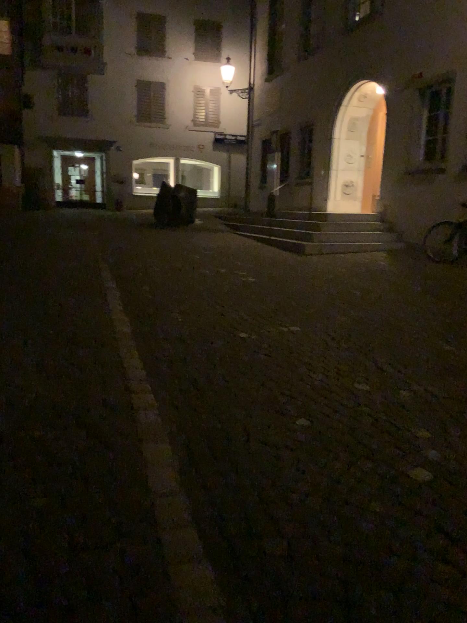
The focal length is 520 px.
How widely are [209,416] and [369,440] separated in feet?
2.95

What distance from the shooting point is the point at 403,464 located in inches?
99.1

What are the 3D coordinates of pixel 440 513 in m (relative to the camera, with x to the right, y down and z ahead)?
(0.86, 0.86, 2.14)

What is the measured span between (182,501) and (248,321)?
278cm

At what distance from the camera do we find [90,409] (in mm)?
2930

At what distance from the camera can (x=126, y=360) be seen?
148 inches

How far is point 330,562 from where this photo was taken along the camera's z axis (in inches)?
72.8

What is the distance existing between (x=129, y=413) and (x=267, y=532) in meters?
1.19

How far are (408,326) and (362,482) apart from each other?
2831 mm

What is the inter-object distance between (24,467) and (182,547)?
0.87 meters

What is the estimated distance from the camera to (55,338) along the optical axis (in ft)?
13.4

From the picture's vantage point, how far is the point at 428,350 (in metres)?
4.27

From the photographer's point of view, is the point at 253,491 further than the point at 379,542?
Yes

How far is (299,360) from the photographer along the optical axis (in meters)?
3.93

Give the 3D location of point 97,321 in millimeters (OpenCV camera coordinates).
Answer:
(-1195, 147, 4578)

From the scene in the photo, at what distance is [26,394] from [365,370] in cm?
230

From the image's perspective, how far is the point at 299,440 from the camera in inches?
107

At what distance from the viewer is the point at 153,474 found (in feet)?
7.65

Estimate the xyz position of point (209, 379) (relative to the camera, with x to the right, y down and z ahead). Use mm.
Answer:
(-159, 509, 3520)
